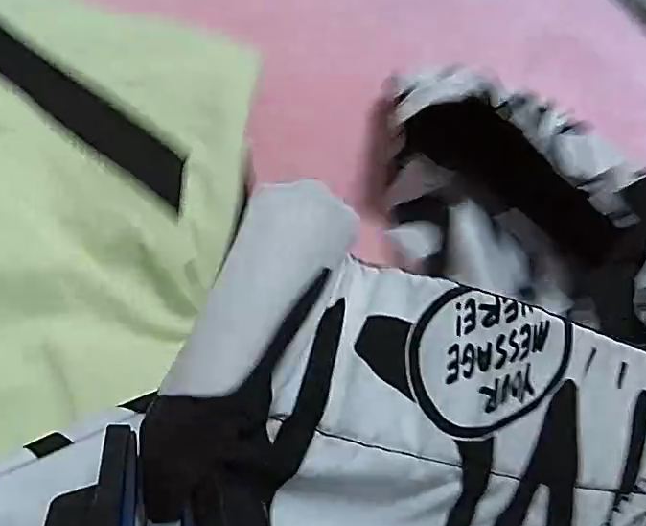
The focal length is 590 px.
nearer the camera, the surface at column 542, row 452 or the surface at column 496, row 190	The surface at column 542, row 452.
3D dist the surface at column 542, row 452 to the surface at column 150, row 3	42.2 centimeters.
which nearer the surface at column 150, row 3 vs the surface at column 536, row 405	The surface at column 536, row 405.
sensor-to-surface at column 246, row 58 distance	29.5 centimeters.
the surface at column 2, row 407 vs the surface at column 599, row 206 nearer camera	The surface at column 2, row 407.
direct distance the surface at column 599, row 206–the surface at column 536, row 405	17.5 centimeters.
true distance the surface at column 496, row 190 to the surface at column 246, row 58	14.6 centimeters.
